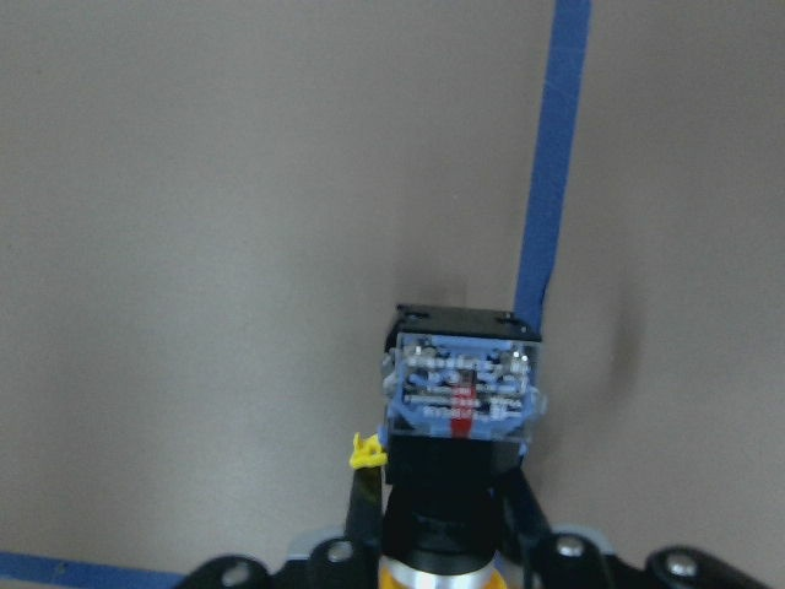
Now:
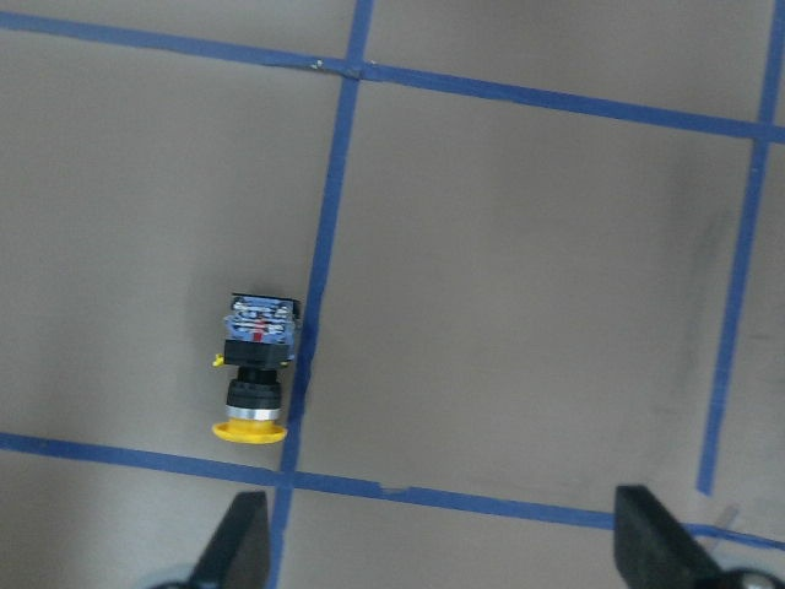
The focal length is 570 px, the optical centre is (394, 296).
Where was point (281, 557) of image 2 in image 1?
out of view
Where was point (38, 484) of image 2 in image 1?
out of view
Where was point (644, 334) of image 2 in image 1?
out of view
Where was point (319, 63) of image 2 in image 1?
out of view
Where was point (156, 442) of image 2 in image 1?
hidden
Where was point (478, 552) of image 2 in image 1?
out of view
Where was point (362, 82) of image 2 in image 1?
out of view
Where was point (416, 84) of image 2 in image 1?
out of view
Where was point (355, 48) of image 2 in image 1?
out of view
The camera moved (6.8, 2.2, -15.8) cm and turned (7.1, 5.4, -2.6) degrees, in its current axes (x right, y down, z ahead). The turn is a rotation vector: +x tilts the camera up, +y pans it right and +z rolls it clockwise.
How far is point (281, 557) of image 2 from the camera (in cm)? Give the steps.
Same point in image 1: out of view, so can't triangulate
Depth ≈ 32.6 cm
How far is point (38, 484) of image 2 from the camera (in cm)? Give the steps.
Same point in image 1: out of view, so can't triangulate
Depth ≈ 32.1 cm
